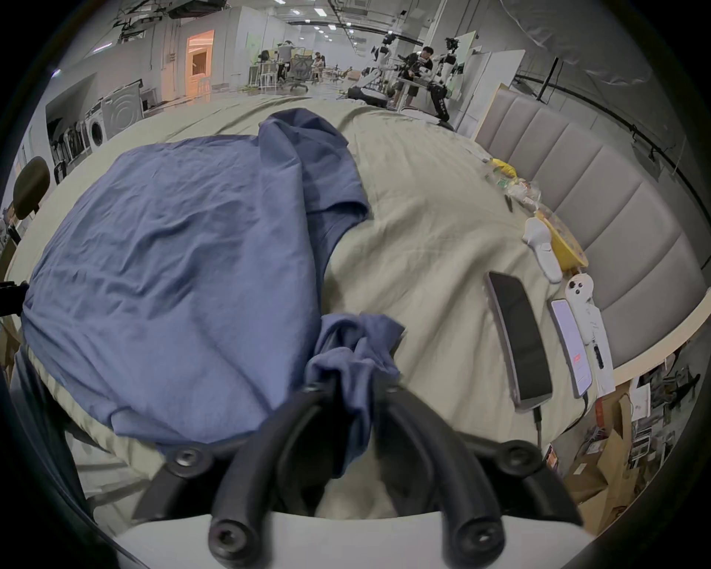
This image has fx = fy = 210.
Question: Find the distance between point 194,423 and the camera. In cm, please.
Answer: 8.8 centimetres

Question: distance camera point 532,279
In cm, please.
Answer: 25.6 centimetres

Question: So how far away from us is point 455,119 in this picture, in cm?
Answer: 246.0 centimetres

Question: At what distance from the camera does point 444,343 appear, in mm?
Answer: 166 millimetres

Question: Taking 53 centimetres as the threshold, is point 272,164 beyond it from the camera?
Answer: no

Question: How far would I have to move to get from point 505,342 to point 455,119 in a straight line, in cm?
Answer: 385.7 centimetres

